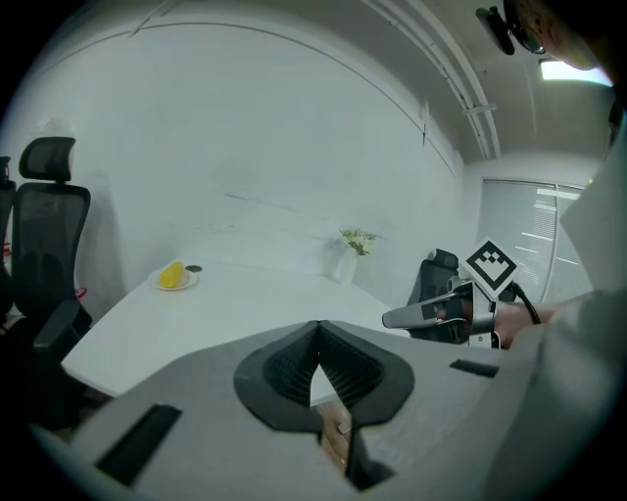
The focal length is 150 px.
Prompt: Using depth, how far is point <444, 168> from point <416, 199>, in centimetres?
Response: 80 cm

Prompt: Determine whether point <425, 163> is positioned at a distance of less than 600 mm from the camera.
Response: no

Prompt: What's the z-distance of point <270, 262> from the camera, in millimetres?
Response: 747 mm

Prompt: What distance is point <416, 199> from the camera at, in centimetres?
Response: 112 cm

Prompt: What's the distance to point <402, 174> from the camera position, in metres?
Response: 0.99 m

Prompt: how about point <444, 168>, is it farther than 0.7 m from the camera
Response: yes

